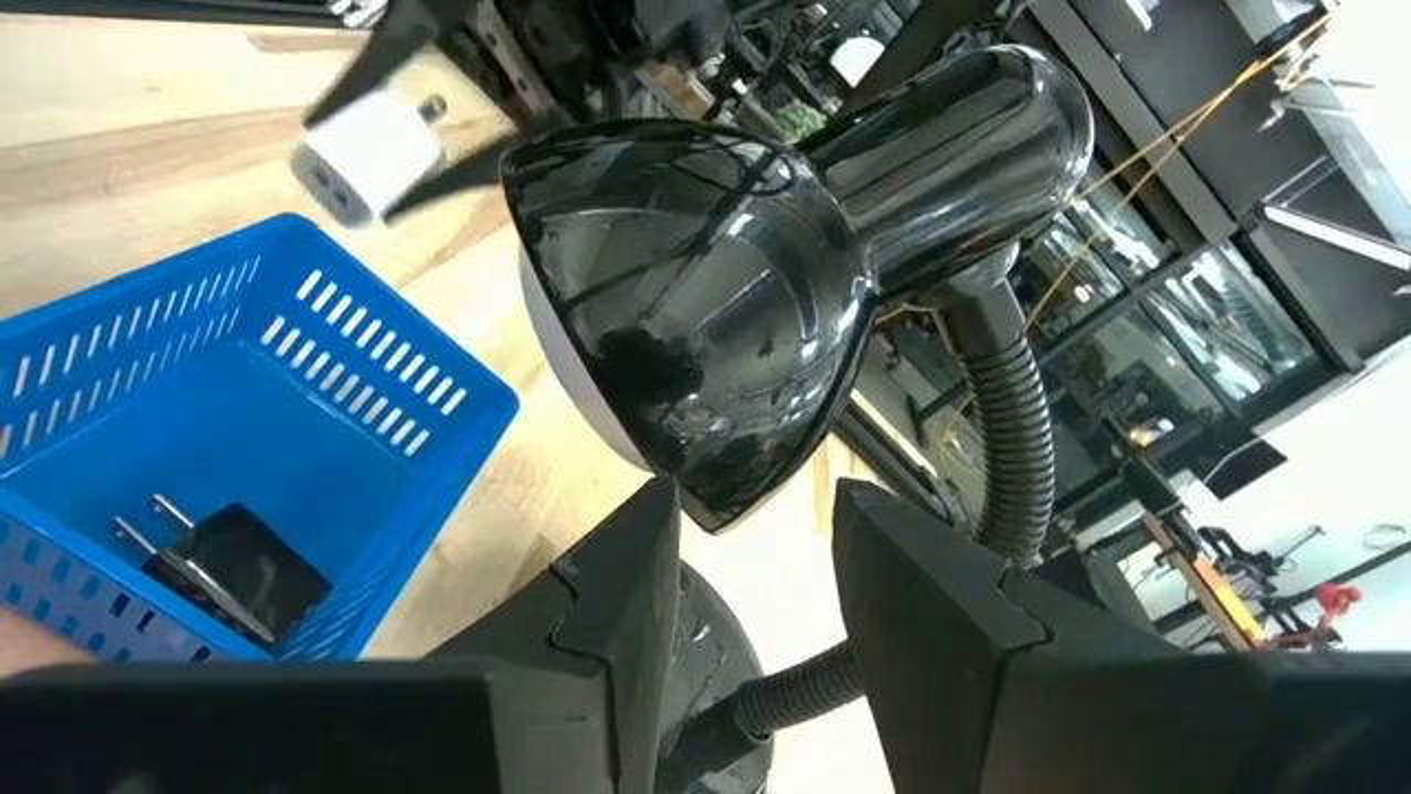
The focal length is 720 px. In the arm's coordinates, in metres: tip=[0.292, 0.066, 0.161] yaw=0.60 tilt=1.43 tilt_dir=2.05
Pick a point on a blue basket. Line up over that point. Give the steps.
Blue basket: pixel (243, 378)
Spot straight below the gripper: below the picture
Gap right in the picture ≈ -0.100 m
Gap up in the picture ≈ 0.153 m
Picture right, in the arm's axes = (cos(yaw), sin(yaw)) = (cos(0.60), sin(0.60)) = (0.825, 0.565)
Picture up, in the arm's axes = (-sin(yaw), cos(yaw)) = (-0.565, 0.825)
Move = gap right × picture right + gap up × picture up = -0.100 × (0.825, 0.565) + 0.153 × (-0.565, 0.825) = (-0.169, 0.070) m
Goal = tip + move = (0.292, 0.066) + (-0.169, 0.070) = (0.123, 0.136) m
Length of the move = √((-0.169)² + 0.070²) = 0.183 m
Lined up before moving (within 0.02 m)? 0.183 ≥ 0.02, so no
